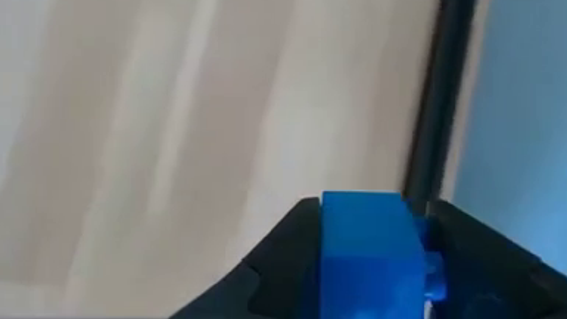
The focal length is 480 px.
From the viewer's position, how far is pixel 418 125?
322mm

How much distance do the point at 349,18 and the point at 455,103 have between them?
0.093m

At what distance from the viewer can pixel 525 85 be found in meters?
1.064

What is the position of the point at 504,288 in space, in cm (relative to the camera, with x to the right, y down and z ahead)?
(3.1, 1.8, 6.5)

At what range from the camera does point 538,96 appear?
106.8cm

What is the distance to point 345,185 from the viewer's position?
1.040 ft

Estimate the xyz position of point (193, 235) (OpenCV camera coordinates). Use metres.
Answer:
(-0.055, 0.048, 0.303)

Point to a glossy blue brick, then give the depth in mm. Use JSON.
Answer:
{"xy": [365, 288], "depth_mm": 81}

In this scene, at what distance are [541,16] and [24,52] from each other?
3.703 feet

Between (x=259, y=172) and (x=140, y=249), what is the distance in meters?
0.086

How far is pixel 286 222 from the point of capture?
0.305ft

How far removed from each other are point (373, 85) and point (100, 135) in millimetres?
178

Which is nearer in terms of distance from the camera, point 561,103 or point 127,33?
point 127,33

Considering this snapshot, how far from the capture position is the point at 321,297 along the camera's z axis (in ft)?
0.270

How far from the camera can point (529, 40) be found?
1070 mm

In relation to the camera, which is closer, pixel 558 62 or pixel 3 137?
pixel 3 137

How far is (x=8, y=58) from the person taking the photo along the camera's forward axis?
293 mm

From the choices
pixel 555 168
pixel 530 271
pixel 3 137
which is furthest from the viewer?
pixel 555 168
